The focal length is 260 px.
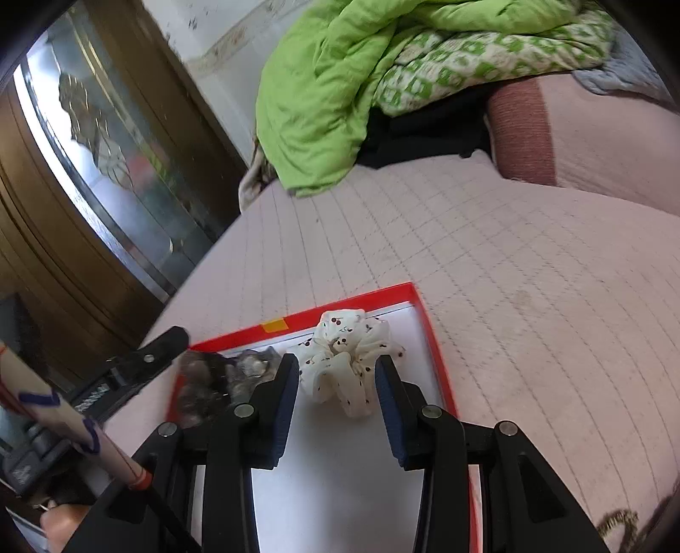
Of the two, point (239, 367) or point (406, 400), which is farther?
point (239, 367)

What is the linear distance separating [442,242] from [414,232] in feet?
0.13

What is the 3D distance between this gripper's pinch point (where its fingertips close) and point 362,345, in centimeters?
6.1

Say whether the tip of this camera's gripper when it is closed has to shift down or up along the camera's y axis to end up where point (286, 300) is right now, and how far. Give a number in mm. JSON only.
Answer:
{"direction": "up", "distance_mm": 28}

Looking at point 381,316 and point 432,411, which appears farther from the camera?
point 381,316

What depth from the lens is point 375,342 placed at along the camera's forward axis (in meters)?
0.19

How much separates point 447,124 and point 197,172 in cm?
80.0

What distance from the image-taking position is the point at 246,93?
2.323ft

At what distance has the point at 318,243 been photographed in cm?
36.0

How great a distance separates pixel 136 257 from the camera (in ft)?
2.07

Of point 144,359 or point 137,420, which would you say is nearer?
point 144,359

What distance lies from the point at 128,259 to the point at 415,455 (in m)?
0.87

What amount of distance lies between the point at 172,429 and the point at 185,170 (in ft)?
3.04

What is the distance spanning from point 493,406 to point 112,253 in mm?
905

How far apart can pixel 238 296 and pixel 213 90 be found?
2.885 ft

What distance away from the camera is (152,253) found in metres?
0.68

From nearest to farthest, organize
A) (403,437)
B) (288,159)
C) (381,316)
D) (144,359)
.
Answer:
1. (403,437)
2. (144,359)
3. (381,316)
4. (288,159)

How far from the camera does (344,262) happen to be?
311mm

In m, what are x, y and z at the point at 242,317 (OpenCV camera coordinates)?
(-0.120, 0.030, 0.321)

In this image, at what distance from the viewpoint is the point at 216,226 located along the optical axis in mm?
856

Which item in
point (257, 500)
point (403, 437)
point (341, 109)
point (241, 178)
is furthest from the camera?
point (241, 178)

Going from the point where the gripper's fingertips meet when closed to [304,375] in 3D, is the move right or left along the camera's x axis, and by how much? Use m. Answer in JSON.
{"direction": "left", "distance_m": 0.023}

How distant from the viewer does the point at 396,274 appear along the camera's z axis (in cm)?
26.8

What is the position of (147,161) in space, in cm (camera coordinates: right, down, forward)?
(-60.6, -42.5, 59.6)

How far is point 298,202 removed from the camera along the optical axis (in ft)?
1.51

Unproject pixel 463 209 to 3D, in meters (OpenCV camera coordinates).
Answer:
(0.163, -0.107, 0.292)

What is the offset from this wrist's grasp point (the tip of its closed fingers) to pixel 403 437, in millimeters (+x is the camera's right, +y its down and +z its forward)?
(20, 8, -59)
